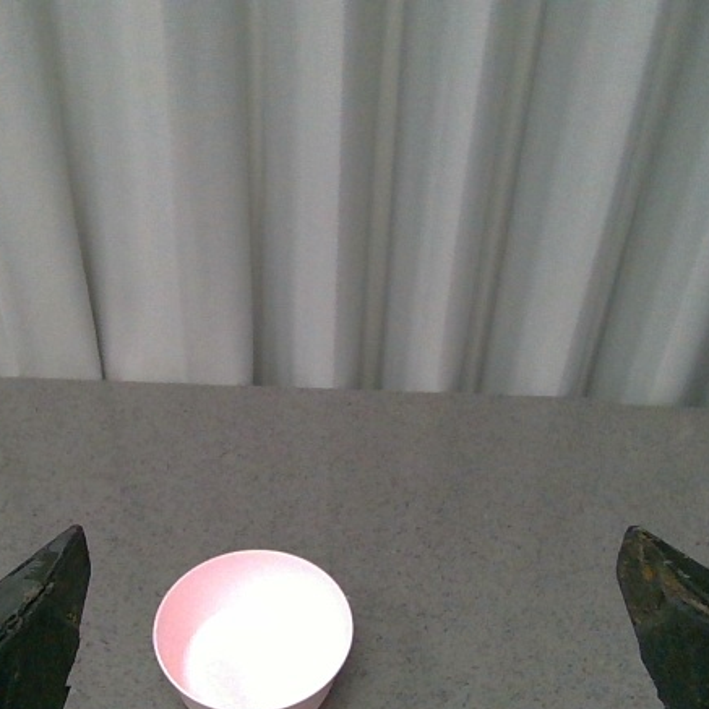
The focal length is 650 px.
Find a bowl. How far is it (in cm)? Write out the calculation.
Location: (252, 641)
Endpoints: (188, 572), (322, 705)
Apparent span = √((322 - 188)² + (705 - 572)²) = 189 px
Real span ≈ 12.3 cm
Distance = focal length × real span / apparent span = 650 × 12.3 / 189 = 42.3 cm
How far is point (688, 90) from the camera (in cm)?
59.8
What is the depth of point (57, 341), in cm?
73.0
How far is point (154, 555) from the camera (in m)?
0.512
